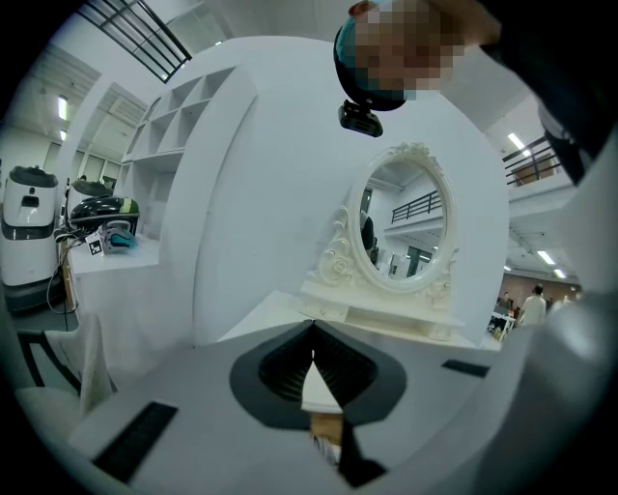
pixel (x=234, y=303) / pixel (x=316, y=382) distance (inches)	24.5
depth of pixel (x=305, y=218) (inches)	25.2
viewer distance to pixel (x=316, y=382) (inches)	8.9
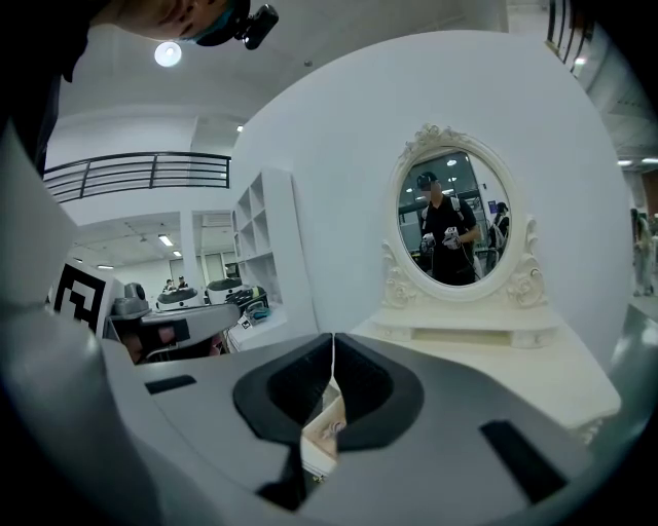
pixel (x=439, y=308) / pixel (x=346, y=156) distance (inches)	35.8
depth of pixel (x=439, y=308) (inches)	21.6
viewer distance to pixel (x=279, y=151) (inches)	51.1
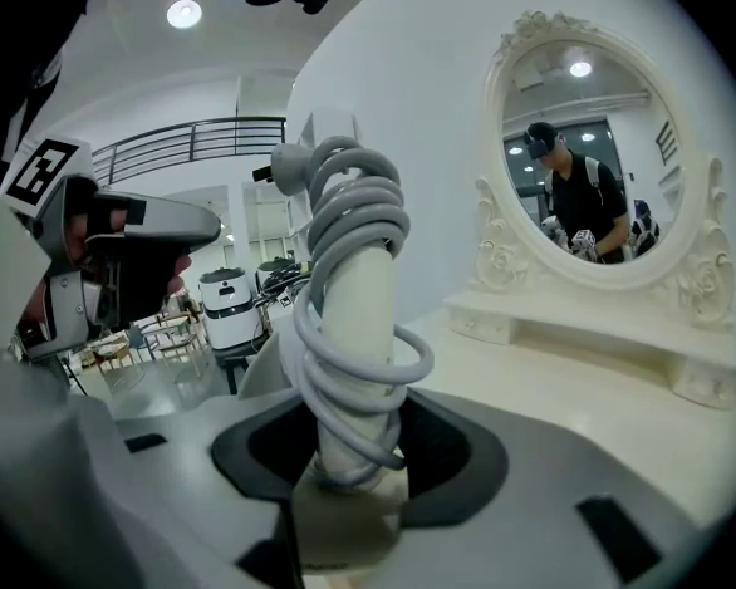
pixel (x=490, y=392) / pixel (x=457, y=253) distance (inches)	18.4
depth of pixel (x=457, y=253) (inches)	24.1
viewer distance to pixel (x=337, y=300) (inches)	3.5
